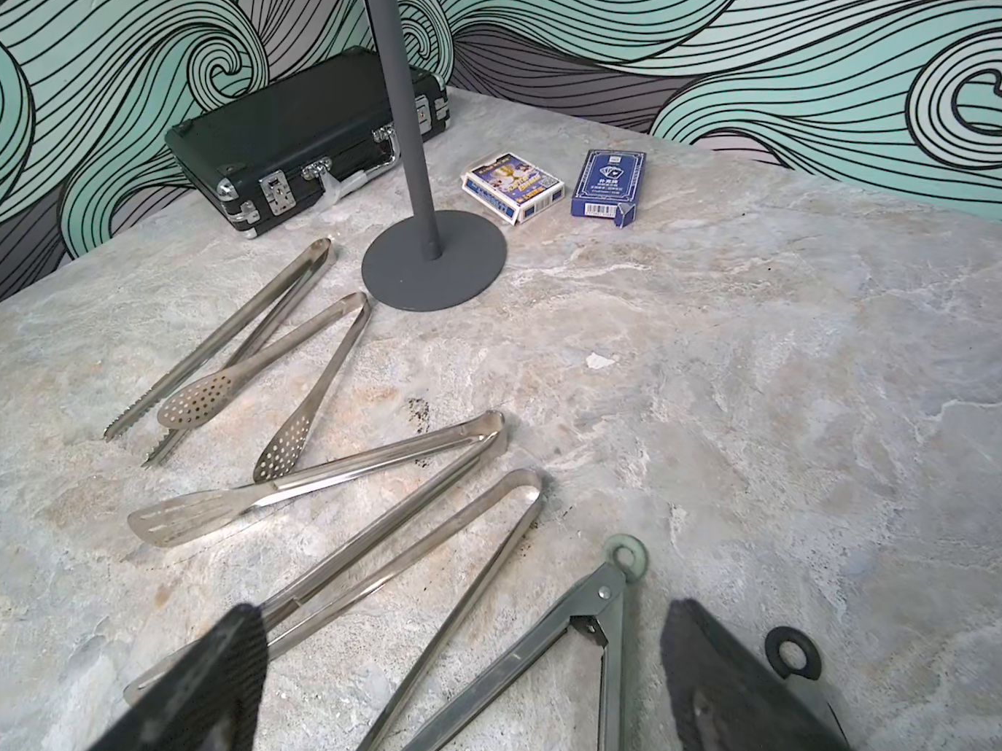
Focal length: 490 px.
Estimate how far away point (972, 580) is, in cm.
26.2
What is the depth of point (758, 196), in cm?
49.1
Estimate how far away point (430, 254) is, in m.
0.482
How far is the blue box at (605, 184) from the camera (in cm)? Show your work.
Real size ≈ 6.2 cm
Edges: (578, 179), (639, 191)
Size in the image = √((639 − 578)² + (191 − 179)²) = 62 px
Distance from the camera = focal length × real size / size in the image = 490 × 6.2 / 62 = 49.0 cm
